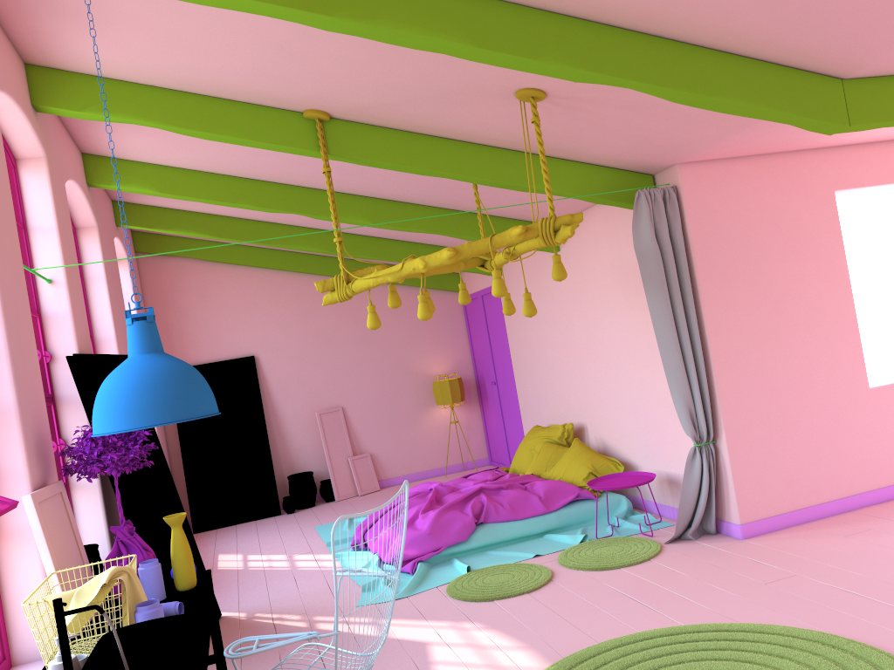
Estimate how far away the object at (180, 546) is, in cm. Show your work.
Opposite edges: (174, 514), (187, 590)
Physical size ≈ 40.3 cm
Size in the image = √((187 - 174)² + (590 - 514)²) = 77 px
Focal length ≈ 770 px
Distance from the camera = focal length × physical size / size in the image = 770 × 40.3 / 77 = 403.0 cm
